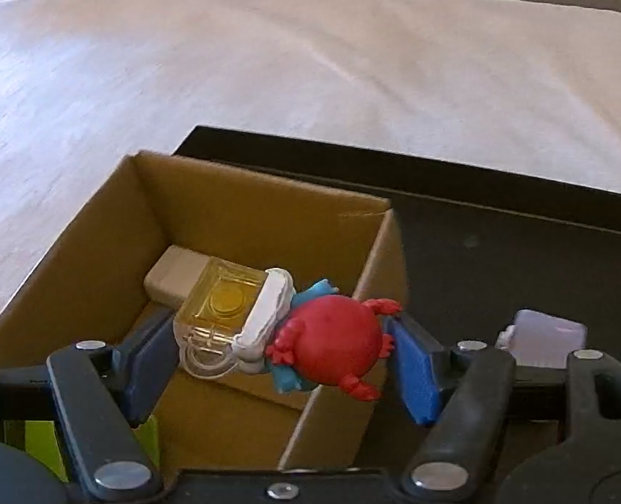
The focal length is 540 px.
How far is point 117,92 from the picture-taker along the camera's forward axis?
516 mm

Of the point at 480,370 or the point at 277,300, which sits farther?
the point at 277,300

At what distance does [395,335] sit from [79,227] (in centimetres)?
20.1

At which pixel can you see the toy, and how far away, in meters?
[304, 331], 0.123 meters

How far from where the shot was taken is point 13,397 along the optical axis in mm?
83

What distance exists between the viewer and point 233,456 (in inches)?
10.71

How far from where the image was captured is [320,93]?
1.555ft

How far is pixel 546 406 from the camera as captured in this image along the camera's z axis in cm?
8.7

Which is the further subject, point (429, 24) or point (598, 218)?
point (429, 24)

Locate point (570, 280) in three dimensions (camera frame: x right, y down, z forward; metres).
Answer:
(0.168, 0.022, 0.321)

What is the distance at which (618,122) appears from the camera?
39.8 cm

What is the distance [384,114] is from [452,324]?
0.683 feet

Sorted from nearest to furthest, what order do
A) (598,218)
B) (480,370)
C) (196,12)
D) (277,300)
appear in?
(480,370)
(277,300)
(598,218)
(196,12)

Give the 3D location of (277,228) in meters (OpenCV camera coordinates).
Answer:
(-0.018, -0.013, 0.287)

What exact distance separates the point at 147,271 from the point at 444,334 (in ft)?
0.611

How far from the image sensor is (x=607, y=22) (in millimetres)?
488

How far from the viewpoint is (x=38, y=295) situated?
24.8cm

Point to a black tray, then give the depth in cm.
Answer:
[557, 220], 34.9 cm
